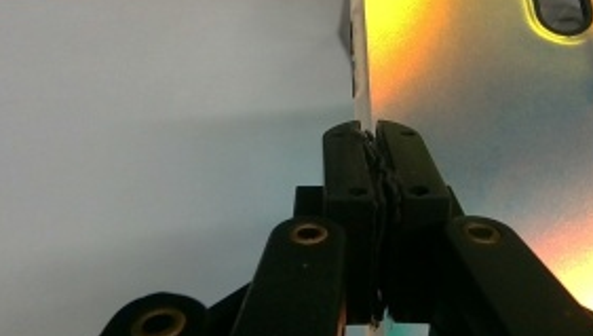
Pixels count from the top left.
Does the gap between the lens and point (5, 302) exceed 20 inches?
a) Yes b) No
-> b)
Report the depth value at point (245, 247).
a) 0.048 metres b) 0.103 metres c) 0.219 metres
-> c)
